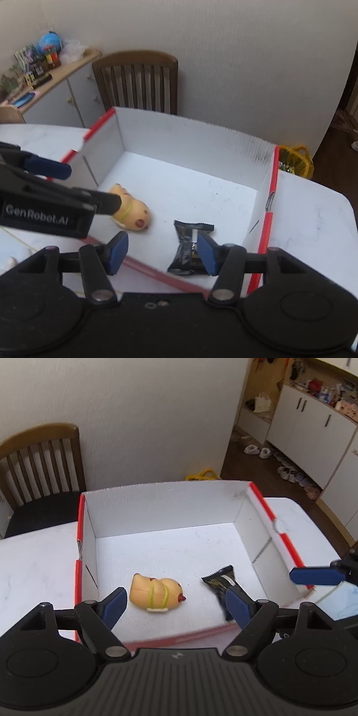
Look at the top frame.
<question>How far is point (326, 105) beyond the black snack packet near (190, 247) as seen from the camera?
a. 325 mm
b. 578 mm
c. 182 mm</question>
<answer>b</answer>
<question>hey which is further back, point (279, 143) or point (145, 43)
a. point (279, 143)
b. point (145, 43)</question>
<answer>a</answer>
<question>Along the optical axis, what's the offset from point (183, 247) to point (30, 138)?
a. 328 mm
b. 226 mm</question>
<answer>b</answer>
<question>What's the camera depth reading for point (235, 170)?
a. 74 mm
b. 158 mm
c. 341 mm
d. 732 mm</question>
<answer>c</answer>
